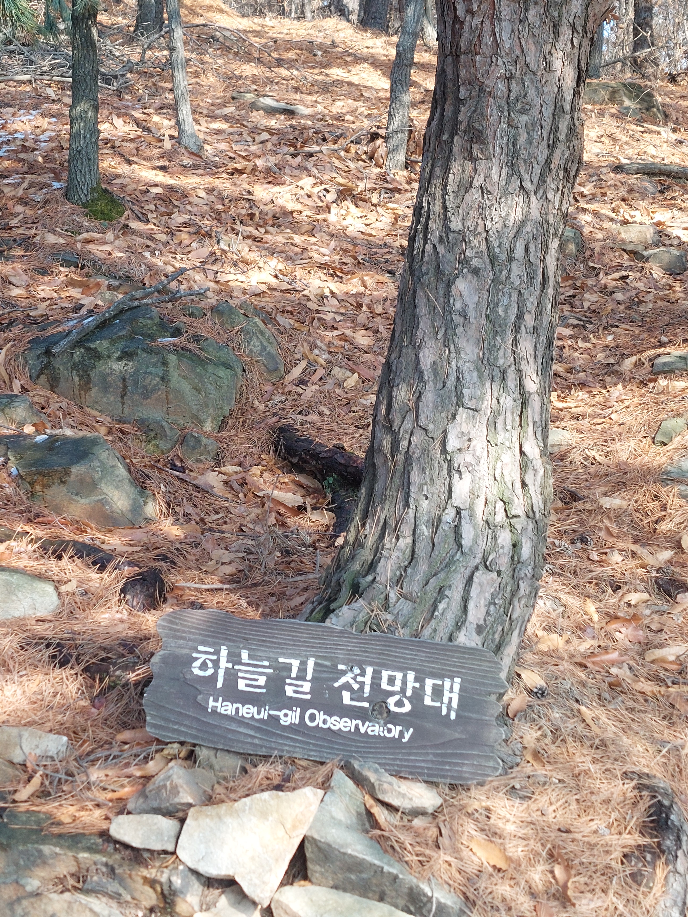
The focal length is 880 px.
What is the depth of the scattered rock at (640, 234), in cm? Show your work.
Edge pixels: (616, 234), (659, 237)
True size ≈ 27.1 cm
Apparent size = √((659 - 616)² + (237 - 234)²) = 43 px
Depth = focal length · true size / apparent size = 880 · 27.1 / 43 = 554.6 cm
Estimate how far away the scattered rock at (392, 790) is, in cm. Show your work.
Edge pixels: (343, 762), (437, 808)
True size ≈ 21.2 cm
Apparent size = √((437 - 343)² + (808 - 762)²) = 105 px
Depth = focal length · true size / apparent size = 880 · 21.2 / 105 = 177.7 cm
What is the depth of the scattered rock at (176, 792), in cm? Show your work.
Edge pixels: (131, 796), (208, 801)
True size ≈ 17.6 cm
Apparent size = √((208 - 131)² + (801 - 796)²) = 77 px
Depth = focal length · true size / apparent size = 880 · 17.6 / 77 = 201.1 cm
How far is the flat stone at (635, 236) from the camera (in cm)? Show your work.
Edge pixels: (616, 234), (659, 237)
True size ≈ 27.0 cm
Apparent size = √((659 - 616)² + (237 - 234)²) = 43 px
Depth = focal length · true size / apparent size = 880 · 27.0 / 43 = 552.6 cm
